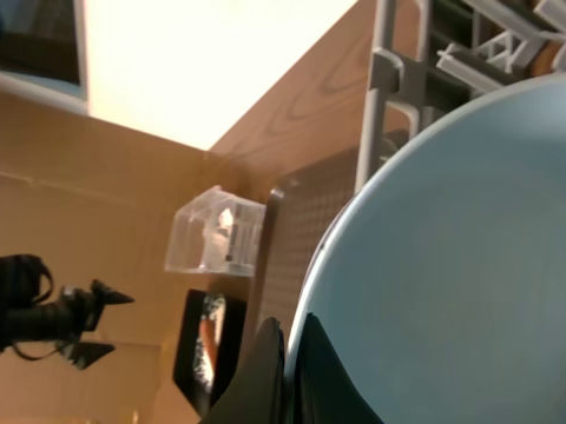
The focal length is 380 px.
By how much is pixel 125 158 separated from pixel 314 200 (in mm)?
806

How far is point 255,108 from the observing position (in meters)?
0.830

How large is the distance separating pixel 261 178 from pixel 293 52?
0.221 meters

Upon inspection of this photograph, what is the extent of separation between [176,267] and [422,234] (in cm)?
70.3

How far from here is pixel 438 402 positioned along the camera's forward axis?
0.127m

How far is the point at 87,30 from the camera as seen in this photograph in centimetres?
69.9

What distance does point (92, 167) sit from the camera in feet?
3.505

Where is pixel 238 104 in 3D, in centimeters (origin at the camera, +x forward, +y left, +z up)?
(86.1, 9.9, 24.3)

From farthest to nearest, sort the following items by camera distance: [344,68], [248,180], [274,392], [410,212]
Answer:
1. [248,180]
2. [344,68]
3. [410,212]
4. [274,392]

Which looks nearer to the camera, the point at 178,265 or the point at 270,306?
the point at 270,306

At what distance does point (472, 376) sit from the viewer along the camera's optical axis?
0.129 m

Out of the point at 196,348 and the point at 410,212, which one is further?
the point at 196,348

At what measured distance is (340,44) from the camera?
0.525 meters

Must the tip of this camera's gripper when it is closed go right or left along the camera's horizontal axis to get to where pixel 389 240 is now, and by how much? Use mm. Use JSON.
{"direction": "right", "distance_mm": 32}

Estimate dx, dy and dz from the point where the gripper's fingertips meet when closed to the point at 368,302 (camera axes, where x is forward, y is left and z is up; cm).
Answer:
(2.2, -2.6, 0.7)

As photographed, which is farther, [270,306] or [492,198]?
[270,306]

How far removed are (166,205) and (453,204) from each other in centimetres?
110.7

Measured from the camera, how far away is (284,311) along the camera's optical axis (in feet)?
1.616

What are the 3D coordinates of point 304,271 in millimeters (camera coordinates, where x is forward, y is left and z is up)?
(471, -27, -73)

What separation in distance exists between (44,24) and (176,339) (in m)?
0.825

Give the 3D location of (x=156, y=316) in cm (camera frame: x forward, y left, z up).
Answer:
(109.7, 36.3, -29.9)

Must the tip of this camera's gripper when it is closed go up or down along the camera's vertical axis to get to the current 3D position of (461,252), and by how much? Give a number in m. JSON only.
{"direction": "up", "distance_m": 0.021}

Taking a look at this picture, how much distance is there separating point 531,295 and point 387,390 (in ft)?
0.190

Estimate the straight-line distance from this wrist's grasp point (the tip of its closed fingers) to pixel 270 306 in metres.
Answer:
0.448

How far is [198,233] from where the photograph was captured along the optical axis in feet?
2.626

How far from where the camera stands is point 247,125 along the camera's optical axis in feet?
2.821

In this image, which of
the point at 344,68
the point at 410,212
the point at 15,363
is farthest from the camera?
the point at 15,363
